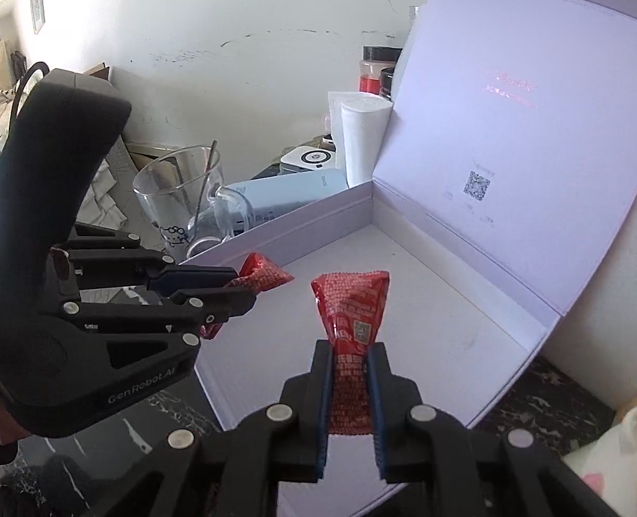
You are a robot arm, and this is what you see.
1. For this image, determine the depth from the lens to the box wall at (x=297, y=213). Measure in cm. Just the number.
28.8
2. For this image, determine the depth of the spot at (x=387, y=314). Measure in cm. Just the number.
26.2
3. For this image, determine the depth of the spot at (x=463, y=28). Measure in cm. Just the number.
19.4
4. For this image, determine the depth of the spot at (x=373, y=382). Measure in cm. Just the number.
9.5
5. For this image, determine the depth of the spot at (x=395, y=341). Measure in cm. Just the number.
24.1
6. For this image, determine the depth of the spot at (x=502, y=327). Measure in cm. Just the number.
23.2
